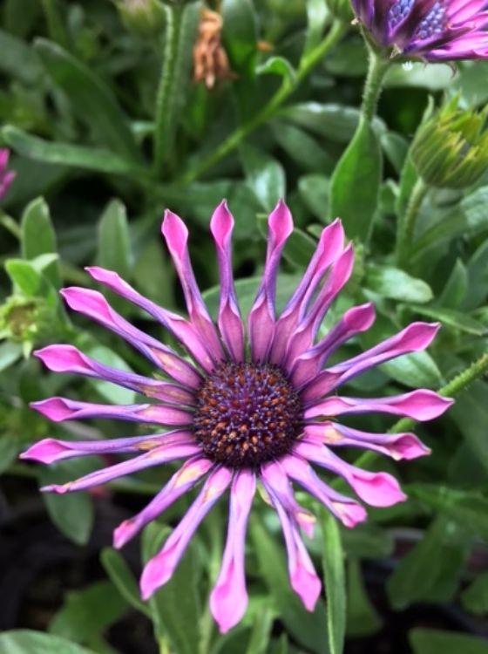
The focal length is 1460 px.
For my lab report, what is the width of the green leaf near (357, 183)? Roughly is fine. 8 mm
For my lab report, what is the width of the flower center disc near (247, 414)? Roughly is fine. 16 mm
Find the depth of the green leaf near (357, 183). Roughly is fine. 238 mm
What's the biggest dimension of the pink petal with purple stripe near (100, 446)? Roughly is fine. 23 mm
distance from camera to the flower stem near (271, 105)? Roughly is fine. 277 mm
